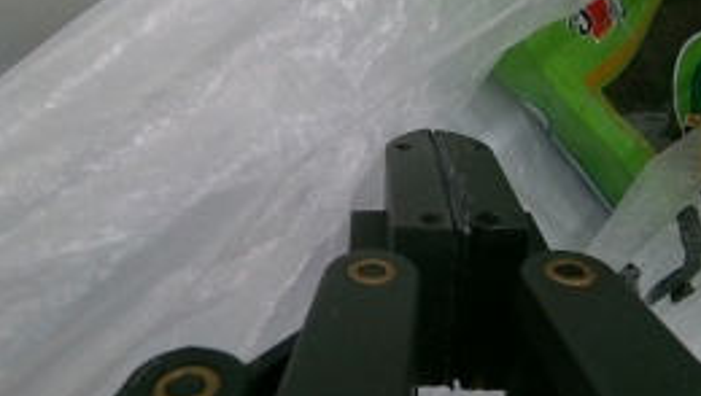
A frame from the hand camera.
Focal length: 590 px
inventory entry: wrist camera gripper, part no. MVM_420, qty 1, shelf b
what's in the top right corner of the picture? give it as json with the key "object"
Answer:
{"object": "green package"}
As seen in the photo, which lies farther from the camera: the spot at x=494, y=181 or the spot at x=686, y=20?
Answer:
spot at x=686, y=20
Which has the lower depth value, the spot at x=411, y=22 or the spot at x=411, y=313?
Answer:
spot at x=411, y=313
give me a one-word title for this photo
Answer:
gripper
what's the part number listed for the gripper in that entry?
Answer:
the part number listed is MVM_420.
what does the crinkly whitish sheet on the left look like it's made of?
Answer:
thin translucent plastic
I want to know how far the green package seen at x=669, y=52 is from the spot at x=168, y=313. Give it in centimetres. No need to be exact. Just the number.
Answer:
13
